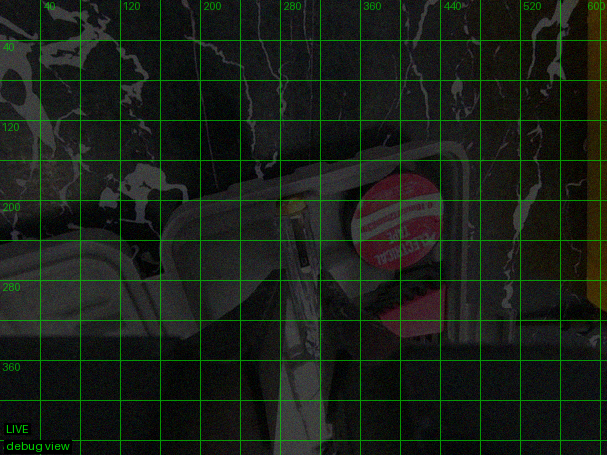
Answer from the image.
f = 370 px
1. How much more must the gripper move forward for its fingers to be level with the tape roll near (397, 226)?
1.7 centimeters.
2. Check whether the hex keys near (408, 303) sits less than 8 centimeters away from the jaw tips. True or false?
True.
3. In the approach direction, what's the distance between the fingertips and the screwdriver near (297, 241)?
0.9 centimeters.
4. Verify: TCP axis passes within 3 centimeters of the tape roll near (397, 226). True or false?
False.
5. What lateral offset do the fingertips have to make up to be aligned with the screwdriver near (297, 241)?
Left: 0.1 centimeters.
